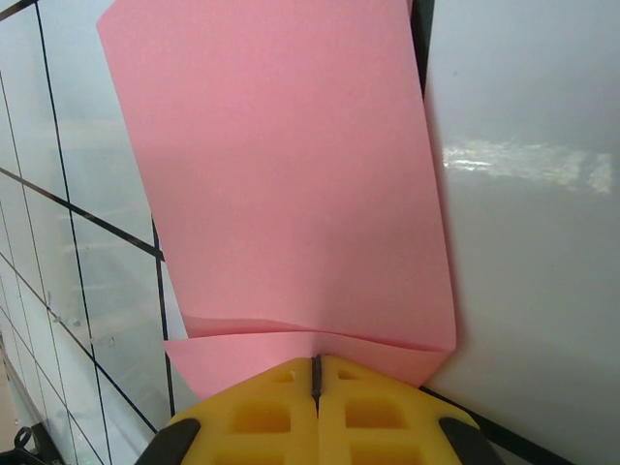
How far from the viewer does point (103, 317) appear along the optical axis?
0.686 ft

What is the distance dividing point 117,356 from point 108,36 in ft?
0.512

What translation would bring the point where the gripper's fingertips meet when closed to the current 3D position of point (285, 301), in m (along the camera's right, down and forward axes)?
(-0.008, -0.017, 0.008)

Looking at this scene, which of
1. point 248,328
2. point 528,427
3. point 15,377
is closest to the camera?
point 528,427

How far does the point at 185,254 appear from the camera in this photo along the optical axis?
0.428 ft

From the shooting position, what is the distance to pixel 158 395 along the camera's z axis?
0.177 meters

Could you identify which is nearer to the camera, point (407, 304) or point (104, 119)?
point (407, 304)

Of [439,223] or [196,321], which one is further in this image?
[196,321]

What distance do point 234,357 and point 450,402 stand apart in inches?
2.80

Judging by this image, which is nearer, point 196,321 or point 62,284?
point 196,321

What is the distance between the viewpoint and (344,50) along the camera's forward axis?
0.240ft

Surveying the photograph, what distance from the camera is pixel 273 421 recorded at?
73mm

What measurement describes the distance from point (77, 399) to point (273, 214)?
0.984 ft

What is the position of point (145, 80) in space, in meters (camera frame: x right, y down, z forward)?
(-0.053, -0.050, 0.122)

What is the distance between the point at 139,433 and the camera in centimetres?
20.9

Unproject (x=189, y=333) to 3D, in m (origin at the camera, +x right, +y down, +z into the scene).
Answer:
(-0.045, 0.036, 0.141)

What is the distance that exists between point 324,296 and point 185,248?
6.1cm

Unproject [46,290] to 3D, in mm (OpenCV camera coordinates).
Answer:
(-202, 41, 291)

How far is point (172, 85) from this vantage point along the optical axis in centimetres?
11.4

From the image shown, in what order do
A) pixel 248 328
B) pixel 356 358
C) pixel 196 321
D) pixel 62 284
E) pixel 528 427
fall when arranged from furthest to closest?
1. pixel 62 284
2. pixel 196 321
3. pixel 248 328
4. pixel 356 358
5. pixel 528 427

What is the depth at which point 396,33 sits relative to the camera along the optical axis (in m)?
0.065

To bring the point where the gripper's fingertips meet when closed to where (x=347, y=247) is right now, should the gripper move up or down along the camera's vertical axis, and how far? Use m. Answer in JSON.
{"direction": "up", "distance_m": 0.032}

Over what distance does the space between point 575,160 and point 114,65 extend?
0.466 ft

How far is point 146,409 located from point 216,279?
11.4cm

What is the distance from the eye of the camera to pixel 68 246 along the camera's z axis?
0.226m

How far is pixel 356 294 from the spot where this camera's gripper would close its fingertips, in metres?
0.025

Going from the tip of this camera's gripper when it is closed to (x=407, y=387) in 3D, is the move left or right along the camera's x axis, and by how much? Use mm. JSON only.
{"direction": "right", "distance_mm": 17}
